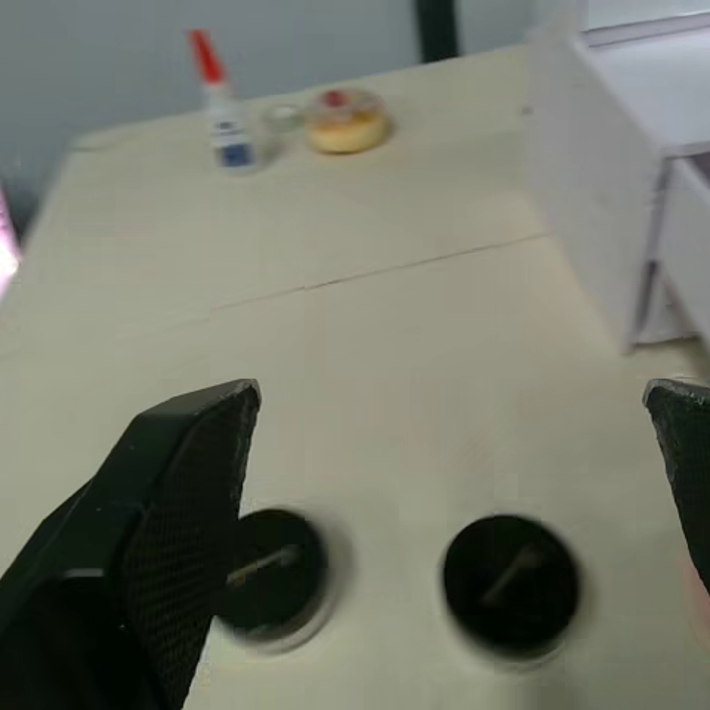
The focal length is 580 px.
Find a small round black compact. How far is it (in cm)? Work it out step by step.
Position in the image: (509, 573)
Edge pixels: (447, 550), (571, 618)
Size in the image = √((571 − 447)² + (618 − 550)²) = 141 px
True size ≈ 5.0 cm
Distance = focal length × true size / size in the image = 580 × 5.0 / 141 = 20.6 cm
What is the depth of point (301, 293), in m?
0.401
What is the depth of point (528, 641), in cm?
19.9
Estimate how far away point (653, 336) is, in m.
0.306
